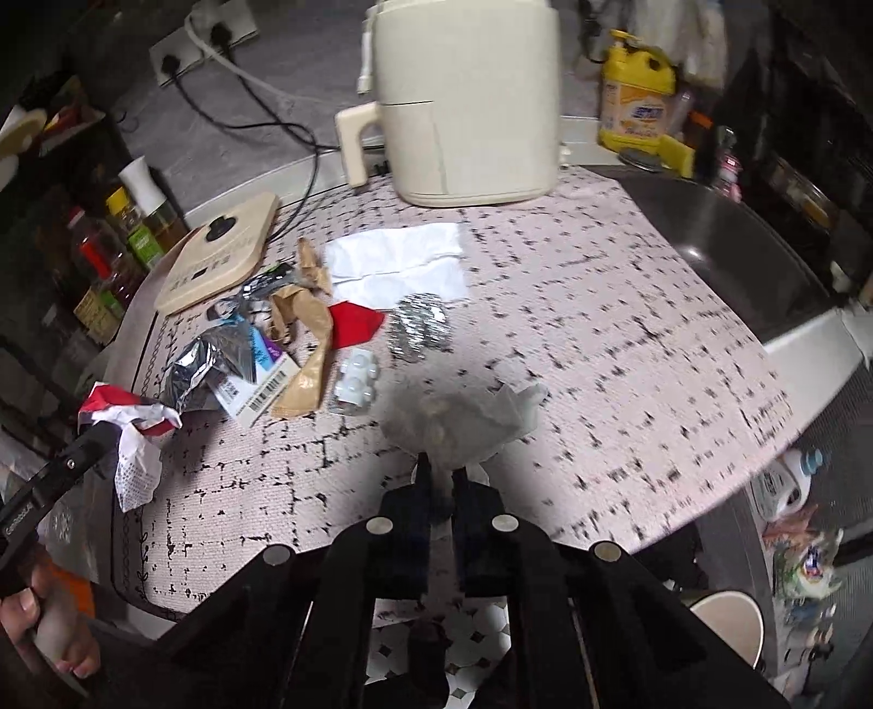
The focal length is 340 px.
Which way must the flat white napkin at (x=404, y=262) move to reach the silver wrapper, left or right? left
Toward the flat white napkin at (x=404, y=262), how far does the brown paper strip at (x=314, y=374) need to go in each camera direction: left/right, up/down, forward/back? right 57 mm; up 93 mm; forward 50 mm
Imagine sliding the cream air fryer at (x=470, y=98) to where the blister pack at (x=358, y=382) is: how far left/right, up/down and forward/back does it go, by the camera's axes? left 81 mm; down 261 mm; back 22 mm
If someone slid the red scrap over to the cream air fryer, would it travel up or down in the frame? up
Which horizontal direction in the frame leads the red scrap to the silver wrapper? left
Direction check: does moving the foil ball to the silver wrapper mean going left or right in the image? left
